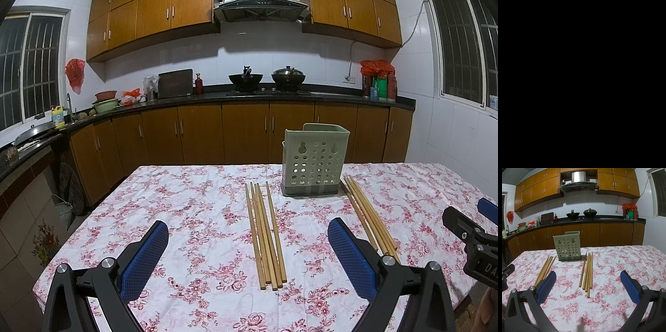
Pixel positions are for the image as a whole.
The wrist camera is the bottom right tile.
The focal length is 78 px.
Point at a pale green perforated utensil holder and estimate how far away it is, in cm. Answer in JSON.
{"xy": [568, 247], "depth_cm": 37.8}
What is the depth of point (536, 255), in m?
0.47
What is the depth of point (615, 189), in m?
1.31
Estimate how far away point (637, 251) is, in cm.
48.4
